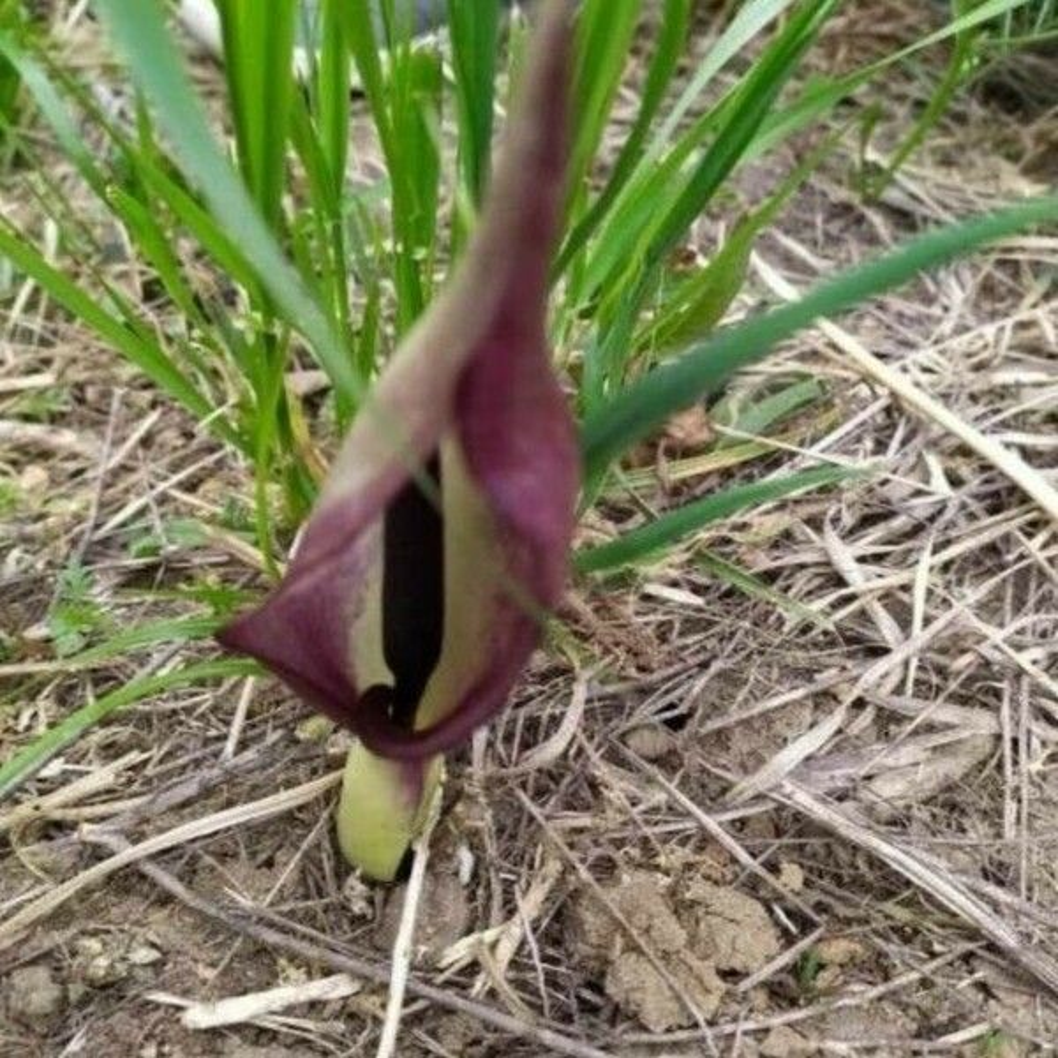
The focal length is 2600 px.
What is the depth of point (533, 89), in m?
0.43
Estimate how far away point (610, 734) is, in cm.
65.7
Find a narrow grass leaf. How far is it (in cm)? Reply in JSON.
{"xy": [699, 519], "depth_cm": 57.5}
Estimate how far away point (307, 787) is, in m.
0.64
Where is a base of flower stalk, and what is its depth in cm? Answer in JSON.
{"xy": [383, 810], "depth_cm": 60.5}
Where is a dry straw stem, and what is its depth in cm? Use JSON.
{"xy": [261, 1002], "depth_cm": 60.6}
